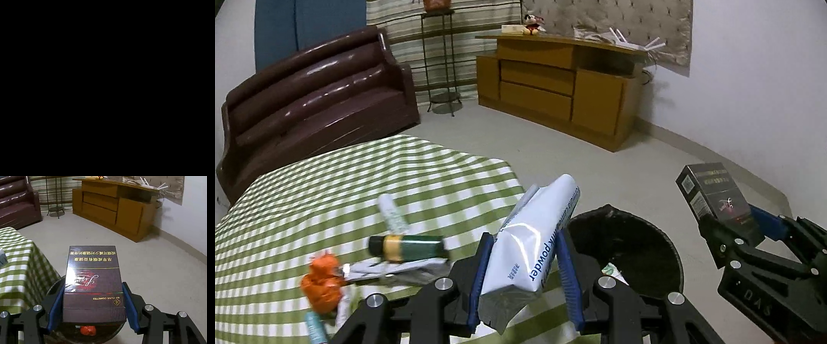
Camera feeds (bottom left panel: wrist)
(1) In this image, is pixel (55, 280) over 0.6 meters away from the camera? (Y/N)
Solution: N.
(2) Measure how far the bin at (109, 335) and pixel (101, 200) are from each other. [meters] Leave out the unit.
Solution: 1.466
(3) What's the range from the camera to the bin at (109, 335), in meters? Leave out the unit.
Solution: 0.214
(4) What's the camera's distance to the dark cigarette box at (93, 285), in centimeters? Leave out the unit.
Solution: 10.2
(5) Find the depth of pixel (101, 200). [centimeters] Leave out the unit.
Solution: 137.3
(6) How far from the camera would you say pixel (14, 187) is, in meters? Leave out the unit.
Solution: 1.336
